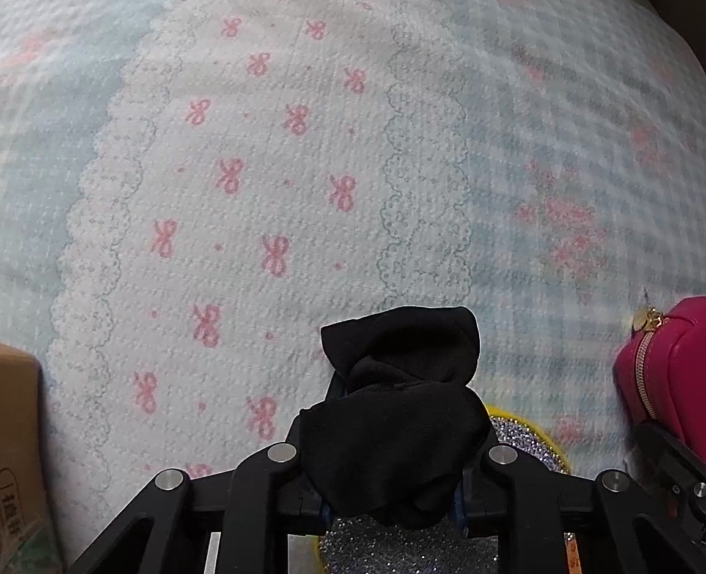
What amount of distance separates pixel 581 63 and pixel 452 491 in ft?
0.869

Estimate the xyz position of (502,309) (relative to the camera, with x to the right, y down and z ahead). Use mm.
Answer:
(61, 9, 146)

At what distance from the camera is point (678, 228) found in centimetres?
17.1

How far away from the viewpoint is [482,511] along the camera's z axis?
0.064 meters

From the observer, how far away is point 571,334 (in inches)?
5.80

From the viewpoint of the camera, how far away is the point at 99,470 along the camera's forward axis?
4.55 inches

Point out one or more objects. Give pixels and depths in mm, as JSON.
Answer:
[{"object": "bunched black cloth", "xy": [403, 403], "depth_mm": 81}, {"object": "bedspread", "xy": [283, 158], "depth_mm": 149}]

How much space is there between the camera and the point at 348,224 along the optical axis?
146mm

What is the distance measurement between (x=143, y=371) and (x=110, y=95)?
0.138 metres

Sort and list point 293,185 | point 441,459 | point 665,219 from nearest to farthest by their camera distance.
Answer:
1. point 441,459
2. point 293,185
3. point 665,219

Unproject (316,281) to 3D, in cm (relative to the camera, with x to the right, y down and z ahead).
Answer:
(-1.4, -0.2, 14.1)

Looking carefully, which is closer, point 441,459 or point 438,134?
point 441,459

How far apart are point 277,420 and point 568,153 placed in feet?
0.621

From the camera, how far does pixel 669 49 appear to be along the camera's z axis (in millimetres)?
228

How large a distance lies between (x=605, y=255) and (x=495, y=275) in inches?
2.68

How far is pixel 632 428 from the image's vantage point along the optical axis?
0.140 m

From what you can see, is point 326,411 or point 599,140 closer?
point 326,411

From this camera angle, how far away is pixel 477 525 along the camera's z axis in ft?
0.208
